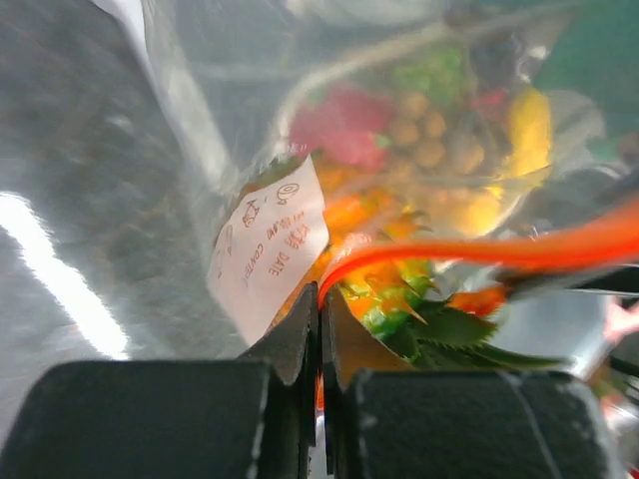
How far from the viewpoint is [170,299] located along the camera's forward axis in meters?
0.372

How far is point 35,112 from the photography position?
293 millimetres

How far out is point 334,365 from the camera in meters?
0.076

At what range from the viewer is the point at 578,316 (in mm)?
860

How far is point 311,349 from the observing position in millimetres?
86

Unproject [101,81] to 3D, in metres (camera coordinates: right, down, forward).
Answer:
(-0.181, -0.129, 0.312)

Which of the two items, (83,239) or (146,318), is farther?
(146,318)

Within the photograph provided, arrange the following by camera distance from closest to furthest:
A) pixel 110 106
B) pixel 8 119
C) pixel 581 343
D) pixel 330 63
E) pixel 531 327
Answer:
pixel 8 119, pixel 110 106, pixel 330 63, pixel 531 327, pixel 581 343

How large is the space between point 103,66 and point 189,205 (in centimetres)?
13.1

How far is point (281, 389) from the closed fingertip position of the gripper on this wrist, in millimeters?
108

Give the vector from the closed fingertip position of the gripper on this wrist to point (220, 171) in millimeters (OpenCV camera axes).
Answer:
(-94, -82, 207)

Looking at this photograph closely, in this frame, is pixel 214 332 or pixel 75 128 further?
pixel 214 332

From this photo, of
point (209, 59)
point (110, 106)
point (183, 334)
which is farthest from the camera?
point (183, 334)

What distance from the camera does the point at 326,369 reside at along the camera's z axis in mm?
73

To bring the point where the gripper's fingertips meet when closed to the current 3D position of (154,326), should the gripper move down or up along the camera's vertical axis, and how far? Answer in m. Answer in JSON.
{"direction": "down", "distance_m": 0.062}

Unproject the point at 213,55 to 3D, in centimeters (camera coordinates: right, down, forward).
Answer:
(-10.2, -17.0, 35.5)

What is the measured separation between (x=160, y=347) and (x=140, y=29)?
0.278 m

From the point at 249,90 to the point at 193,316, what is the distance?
229 mm

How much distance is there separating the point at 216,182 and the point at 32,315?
18.4 centimetres

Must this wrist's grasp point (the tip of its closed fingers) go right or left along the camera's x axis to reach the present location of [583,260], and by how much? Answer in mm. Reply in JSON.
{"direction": "right", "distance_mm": 85}

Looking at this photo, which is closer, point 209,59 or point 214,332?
point 209,59

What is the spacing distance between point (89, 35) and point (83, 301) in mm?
216

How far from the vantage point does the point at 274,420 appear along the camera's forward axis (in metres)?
0.043

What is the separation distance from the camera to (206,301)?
1.286ft

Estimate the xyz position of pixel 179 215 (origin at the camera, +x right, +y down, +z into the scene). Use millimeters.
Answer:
(-136, -24, 363)

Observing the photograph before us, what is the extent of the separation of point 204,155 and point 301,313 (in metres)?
0.275

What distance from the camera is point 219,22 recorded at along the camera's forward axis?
1.158 ft
